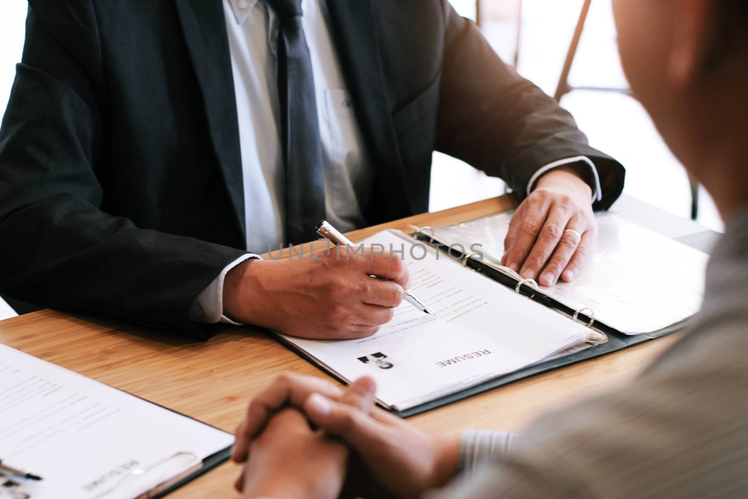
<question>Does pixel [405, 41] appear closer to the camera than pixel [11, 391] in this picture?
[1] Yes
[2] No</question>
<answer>[2] No</answer>
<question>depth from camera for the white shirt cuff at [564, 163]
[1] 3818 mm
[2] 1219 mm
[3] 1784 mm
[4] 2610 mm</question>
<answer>[2] 1219 mm</answer>
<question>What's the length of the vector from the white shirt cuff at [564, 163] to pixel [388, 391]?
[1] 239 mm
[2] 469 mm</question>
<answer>[2] 469 mm</answer>
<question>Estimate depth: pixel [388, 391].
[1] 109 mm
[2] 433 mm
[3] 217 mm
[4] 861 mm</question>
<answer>[4] 861 mm</answer>
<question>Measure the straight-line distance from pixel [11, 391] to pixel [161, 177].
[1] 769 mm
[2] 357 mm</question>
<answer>[2] 357 mm</answer>
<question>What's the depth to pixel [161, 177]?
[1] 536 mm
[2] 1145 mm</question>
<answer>[2] 1145 mm</answer>
